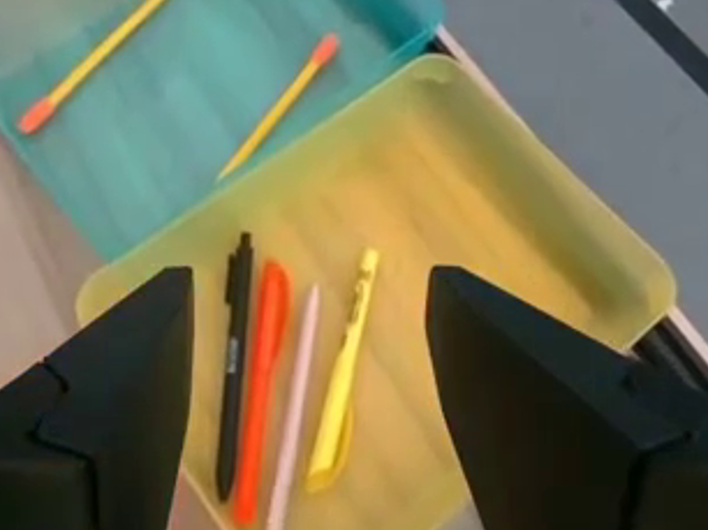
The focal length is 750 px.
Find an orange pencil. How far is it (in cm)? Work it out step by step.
Position in the image: (274, 278)
Opposite edges: (240, 524), (279, 265)
Span in pixels = sqrt((279 - 240)**2 + (524 - 265)**2) = 262 px
Physical span ~ 13.8 cm
Depth = focal length * physical span / span in pixels = 750 * 13.8 / 262 = 39.5 cm
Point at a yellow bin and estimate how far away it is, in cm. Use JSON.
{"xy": [424, 177], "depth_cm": 48.2}
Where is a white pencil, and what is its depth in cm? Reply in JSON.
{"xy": [311, 308], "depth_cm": 43.2}
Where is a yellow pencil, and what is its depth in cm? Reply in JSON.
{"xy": [42, 107], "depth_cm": 48.5}
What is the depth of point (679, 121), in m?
1.54
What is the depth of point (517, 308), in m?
0.09
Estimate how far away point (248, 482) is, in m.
0.39
